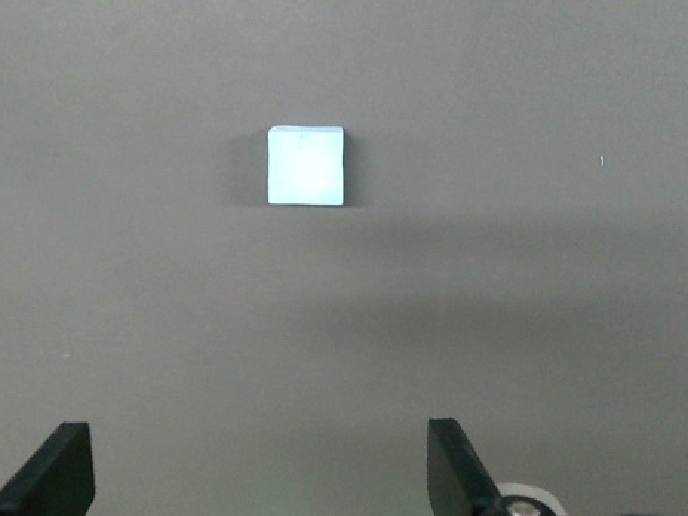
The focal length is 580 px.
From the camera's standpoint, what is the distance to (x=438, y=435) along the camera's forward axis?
0.14 meters

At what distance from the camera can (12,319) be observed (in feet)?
1.83

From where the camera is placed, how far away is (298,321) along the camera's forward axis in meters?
0.56

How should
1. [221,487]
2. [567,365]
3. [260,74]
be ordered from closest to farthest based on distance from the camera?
[260,74]
[567,365]
[221,487]

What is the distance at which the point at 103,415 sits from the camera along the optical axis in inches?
23.30

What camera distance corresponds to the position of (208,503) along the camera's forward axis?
0.63m

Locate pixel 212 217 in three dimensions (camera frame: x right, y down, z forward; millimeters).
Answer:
(-123, -38, 529)

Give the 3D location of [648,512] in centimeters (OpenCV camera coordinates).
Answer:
(31.9, 26.7, 63.5)

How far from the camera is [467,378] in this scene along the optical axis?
1.916 ft

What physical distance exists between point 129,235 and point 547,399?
1.448ft

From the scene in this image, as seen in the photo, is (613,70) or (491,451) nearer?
(613,70)

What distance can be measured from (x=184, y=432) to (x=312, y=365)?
0.516 ft

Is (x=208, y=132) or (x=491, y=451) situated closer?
(x=208, y=132)

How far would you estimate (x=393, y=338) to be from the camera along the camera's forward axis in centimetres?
56.9

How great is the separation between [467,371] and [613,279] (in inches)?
6.31

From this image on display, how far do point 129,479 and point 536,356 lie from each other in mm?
447

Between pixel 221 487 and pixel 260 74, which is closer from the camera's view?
pixel 260 74

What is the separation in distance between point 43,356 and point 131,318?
0.350 ft

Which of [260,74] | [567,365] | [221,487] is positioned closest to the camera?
[260,74]

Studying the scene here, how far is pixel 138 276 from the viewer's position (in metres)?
0.55

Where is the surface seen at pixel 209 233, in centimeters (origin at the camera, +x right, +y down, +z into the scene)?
(-12.7, -2.3, 53.4)

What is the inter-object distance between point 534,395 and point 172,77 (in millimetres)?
460

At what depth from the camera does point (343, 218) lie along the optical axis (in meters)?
0.53
